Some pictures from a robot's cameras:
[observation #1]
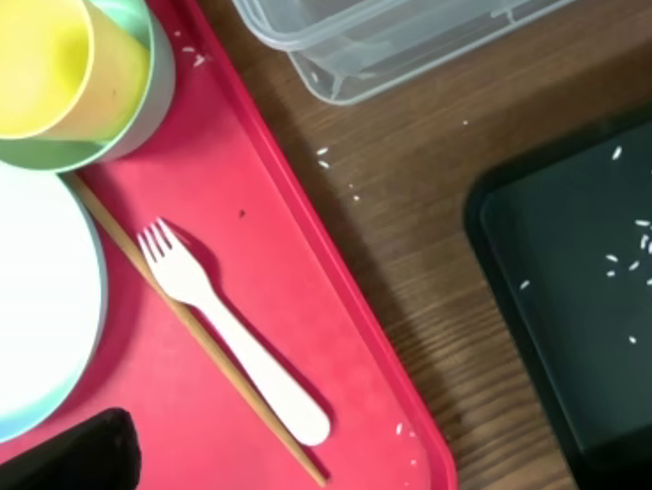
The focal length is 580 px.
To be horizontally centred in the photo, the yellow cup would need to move right.
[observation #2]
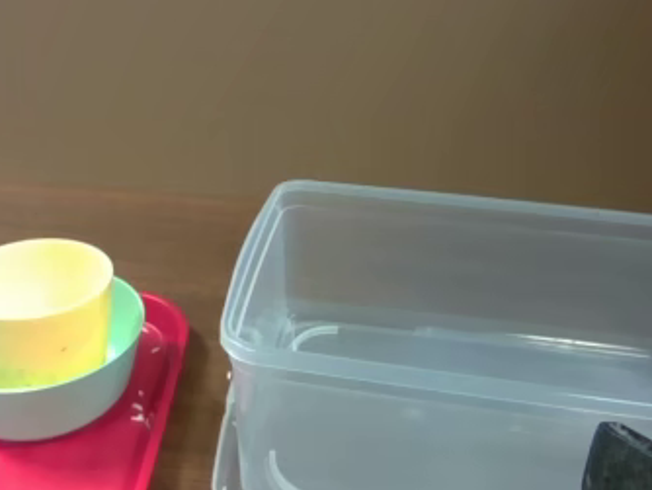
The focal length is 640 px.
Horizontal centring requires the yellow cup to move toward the right.
